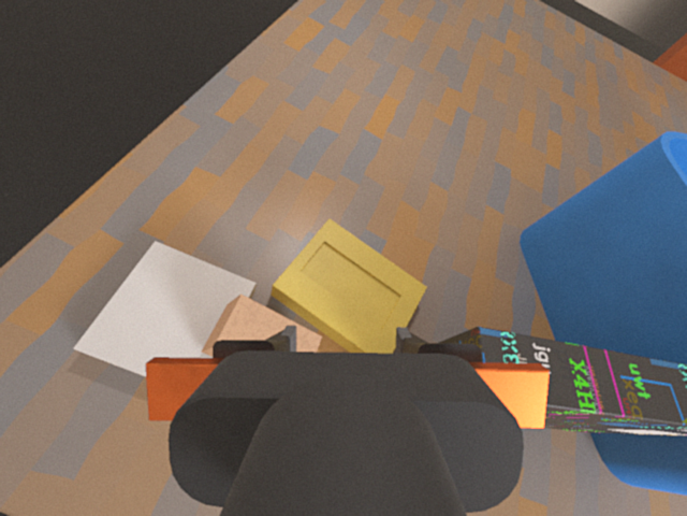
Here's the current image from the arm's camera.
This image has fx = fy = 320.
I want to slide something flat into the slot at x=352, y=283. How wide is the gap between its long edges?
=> approx. 4.1 centimetres
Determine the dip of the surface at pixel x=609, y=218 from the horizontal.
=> approx. 90 deg
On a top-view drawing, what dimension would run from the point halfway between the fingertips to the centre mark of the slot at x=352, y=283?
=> approx. 9.1 centimetres
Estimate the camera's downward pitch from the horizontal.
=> approx. 60 deg
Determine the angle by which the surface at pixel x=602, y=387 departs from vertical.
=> approx. 90 deg
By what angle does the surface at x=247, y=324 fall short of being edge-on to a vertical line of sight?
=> approx. 72 deg
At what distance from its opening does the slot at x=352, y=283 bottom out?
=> approx. 0.3 centimetres
